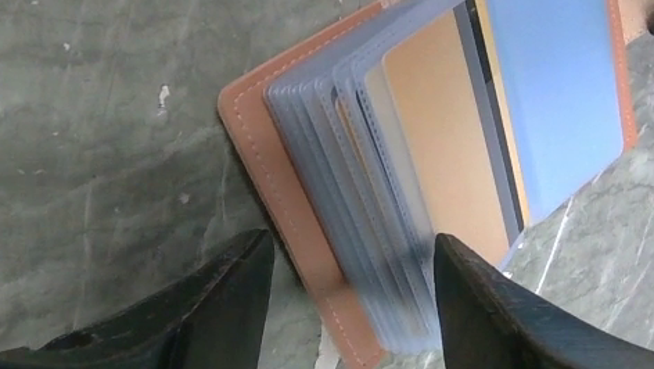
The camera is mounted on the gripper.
the card holder at [463, 103] L/R of the fingertips:
Right
approach-axis distance from the jaw tips to the card holder at [463, 103]:
3.7 cm
